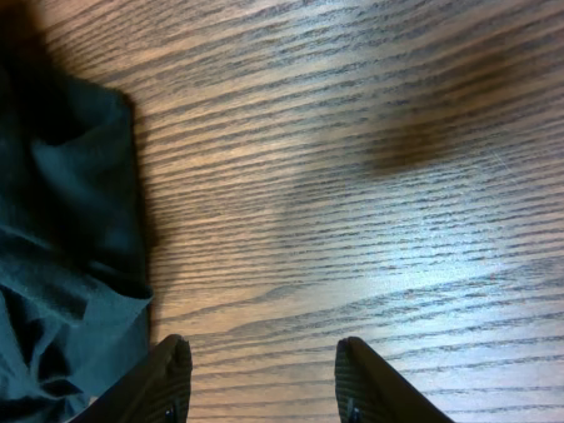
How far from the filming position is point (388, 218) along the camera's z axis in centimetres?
13.1

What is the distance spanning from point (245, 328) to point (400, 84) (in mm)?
112

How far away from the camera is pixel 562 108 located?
105mm

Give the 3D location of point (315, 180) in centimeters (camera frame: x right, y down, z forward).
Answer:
(1.1, -1.0, 13.2)

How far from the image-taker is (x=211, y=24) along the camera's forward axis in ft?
0.39

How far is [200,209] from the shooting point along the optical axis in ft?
0.49

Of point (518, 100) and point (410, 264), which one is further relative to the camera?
point (410, 264)

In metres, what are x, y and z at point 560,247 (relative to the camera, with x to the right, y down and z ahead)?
(0.080, 0.010, 0.120)

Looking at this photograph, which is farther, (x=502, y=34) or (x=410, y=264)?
(x=410, y=264)

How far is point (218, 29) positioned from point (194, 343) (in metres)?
0.13

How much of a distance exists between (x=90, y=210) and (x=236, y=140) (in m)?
0.05

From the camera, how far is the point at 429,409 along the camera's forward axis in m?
0.06

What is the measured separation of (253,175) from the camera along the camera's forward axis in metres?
0.14

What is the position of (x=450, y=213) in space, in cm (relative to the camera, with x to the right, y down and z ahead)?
(5.1, 0.1, 12.4)

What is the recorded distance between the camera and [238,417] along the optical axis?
0.20m

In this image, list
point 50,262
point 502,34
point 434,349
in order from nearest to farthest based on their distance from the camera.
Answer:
point 502,34, point 50,262, point 434,349

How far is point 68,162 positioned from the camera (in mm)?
120

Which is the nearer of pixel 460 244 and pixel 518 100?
pixel 518 100

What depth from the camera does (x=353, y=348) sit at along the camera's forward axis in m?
0.09

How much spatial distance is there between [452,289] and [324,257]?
43mm

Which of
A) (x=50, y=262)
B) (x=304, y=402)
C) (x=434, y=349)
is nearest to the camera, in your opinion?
(x=50, y=262)

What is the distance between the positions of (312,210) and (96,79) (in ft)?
0.29

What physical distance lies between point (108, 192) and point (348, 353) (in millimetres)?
93
